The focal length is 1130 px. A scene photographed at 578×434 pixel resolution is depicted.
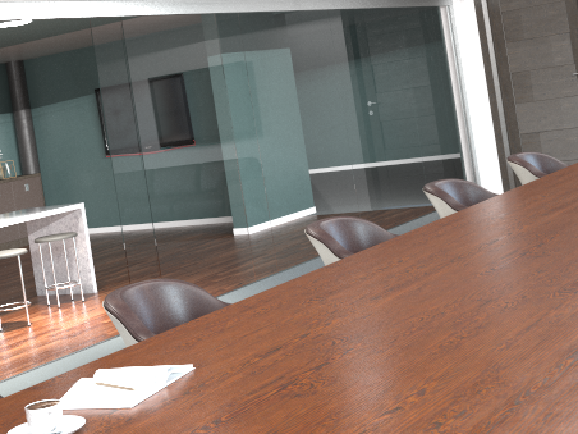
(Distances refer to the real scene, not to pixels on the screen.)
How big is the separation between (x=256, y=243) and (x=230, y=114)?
88 cm

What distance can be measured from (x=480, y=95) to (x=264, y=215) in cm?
391

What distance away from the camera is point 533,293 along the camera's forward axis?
2770mm

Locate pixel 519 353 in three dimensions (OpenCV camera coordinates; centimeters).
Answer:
(43, 25, 223)

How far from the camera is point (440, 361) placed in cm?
225

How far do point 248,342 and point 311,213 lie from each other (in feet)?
18.3

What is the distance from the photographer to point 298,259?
803 centimetres

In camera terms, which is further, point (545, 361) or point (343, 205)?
point (343, 205)

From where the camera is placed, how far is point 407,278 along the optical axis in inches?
127

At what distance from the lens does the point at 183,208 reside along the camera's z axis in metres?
6.93

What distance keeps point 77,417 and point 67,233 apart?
6315 millimetres

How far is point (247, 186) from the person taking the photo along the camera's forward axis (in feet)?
24.8

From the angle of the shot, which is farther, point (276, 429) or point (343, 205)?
point (343, 205)

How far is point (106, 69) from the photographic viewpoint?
6409 mm

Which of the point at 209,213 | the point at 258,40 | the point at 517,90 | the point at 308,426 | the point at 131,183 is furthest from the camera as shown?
the point at 517,90

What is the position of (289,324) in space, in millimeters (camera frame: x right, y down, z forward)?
(-1, 259, 2804)

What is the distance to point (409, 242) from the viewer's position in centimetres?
391

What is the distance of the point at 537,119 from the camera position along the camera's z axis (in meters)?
10.7

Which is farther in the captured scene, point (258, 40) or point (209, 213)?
point (258, 40)

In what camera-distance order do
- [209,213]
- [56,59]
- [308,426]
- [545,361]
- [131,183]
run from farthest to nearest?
[56,59], [209,213], [131,183], [545,361], [308,426]

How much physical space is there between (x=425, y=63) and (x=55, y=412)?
8.42 m

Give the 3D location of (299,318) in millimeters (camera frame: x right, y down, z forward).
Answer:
(24, 249, 2866)

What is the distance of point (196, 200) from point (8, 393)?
6.38ft
